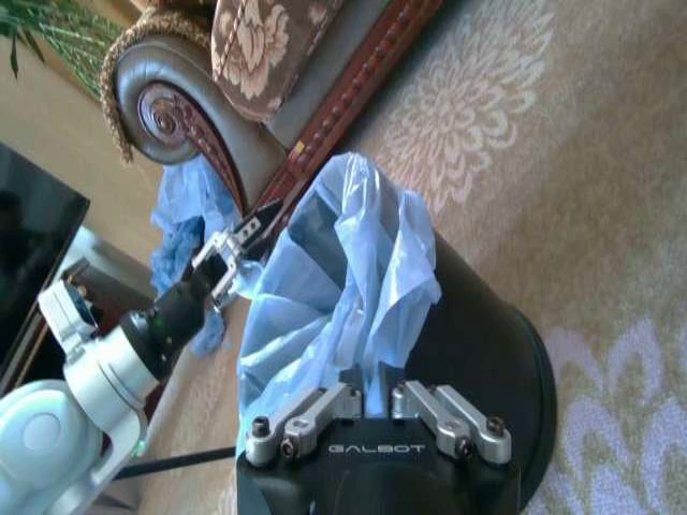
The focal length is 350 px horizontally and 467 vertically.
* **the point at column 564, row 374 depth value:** 37.8 centimeters
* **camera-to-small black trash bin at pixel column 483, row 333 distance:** 34.1 centimeters
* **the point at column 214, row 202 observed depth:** 137.7 centimeters
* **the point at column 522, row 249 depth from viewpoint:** 47.6 centimeters
